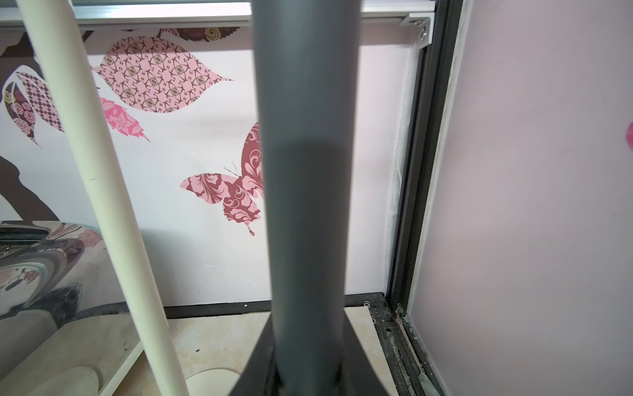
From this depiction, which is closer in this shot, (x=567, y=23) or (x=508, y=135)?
(x=567, y=23)

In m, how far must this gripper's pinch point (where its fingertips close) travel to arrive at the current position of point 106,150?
0.144

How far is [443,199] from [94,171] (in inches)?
14.32

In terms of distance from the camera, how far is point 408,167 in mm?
347

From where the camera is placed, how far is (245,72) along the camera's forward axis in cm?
31.2

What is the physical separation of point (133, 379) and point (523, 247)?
470 millimetres

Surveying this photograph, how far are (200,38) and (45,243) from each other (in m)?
0.280

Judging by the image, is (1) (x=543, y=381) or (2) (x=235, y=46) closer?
(1) (x=543, y=381)

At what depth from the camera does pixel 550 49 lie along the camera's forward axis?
179 millimetres

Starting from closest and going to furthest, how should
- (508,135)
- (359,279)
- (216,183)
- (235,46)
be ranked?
(508,135) < (235,46) < (216,183) < (359,279)

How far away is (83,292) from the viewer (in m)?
0.234

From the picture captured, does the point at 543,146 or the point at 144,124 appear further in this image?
the point at 144,124

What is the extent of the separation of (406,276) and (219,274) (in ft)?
1.106

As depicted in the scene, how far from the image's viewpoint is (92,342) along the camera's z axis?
23.6 centimetres

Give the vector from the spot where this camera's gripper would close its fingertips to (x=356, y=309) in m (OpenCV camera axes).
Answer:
(0.081, 0.138, 0.284)

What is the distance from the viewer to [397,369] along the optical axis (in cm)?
29.8

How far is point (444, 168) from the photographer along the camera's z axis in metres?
0.310

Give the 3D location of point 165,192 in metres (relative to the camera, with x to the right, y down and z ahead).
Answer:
(-0.234, 0.003, 0.363)

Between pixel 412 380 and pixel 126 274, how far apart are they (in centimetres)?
34.6

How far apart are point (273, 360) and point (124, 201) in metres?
0.137

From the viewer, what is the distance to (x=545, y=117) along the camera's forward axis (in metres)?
0.183

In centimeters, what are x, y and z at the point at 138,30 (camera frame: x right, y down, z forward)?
(-21.9, -19.2, 28.5)

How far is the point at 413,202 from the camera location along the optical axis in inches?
13.57

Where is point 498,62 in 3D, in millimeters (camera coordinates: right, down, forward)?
(194, -122, 226)

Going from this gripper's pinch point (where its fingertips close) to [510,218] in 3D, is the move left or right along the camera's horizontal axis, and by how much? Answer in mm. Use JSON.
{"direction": "right", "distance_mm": 194}

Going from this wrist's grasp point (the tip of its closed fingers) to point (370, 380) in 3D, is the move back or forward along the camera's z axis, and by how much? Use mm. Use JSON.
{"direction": "back", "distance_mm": 36}

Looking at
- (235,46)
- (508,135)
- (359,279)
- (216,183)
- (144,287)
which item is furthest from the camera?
(359,279)
